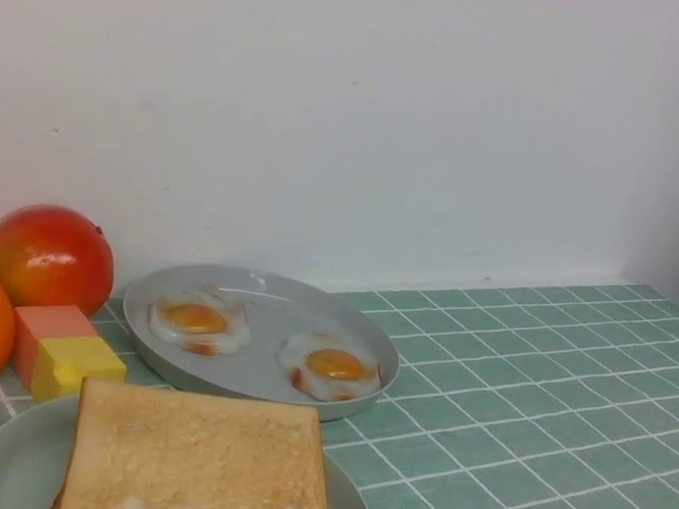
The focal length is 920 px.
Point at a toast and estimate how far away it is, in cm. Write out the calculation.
Position in the image: (195, 501)
Opposite edges: (63, 484), (327, 506)
Span in pixels = sqrt((327 - 63)^2 + (506 - 484)^2) = 265 px
Real span ≈ 11.7 cm
Distance from the camera = focal length * real span / span in pixels = 920 * 11.7 / 265 = 40.6 cm
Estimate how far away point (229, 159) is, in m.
0.625
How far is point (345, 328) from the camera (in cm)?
67.6
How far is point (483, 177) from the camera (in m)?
0.765
